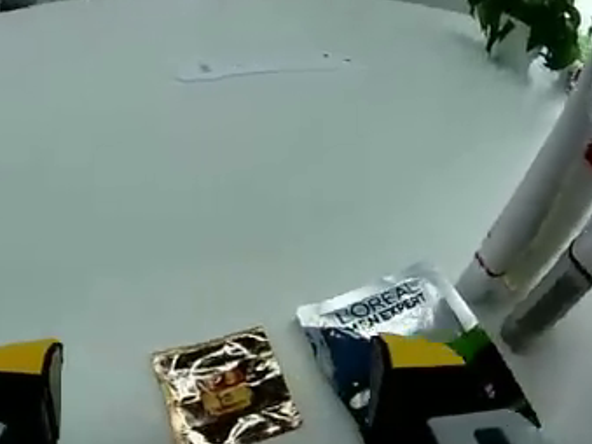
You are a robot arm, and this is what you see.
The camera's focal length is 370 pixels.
From the viewpoint of this photo, the paper strip seen at <261, 65> is four hundred seventy-two millimetres away.
Looking at pixel <393, 97> and the gold sachet seen at <224, 392>, what sits nearer the lens is the gold sachet seen at <224, 392>.
The real-world distance between the paper strip seen at <261, 65> and the gold sachet seen at <224, 392> is approximately four hundred twenty-three millimetres.
Going straight from pixel <65, 266> to pixel <418, 327> covers two hundred twenty-nine millimetres.
The depth at pixel <41, 205> is two hundred thirty millimetres.
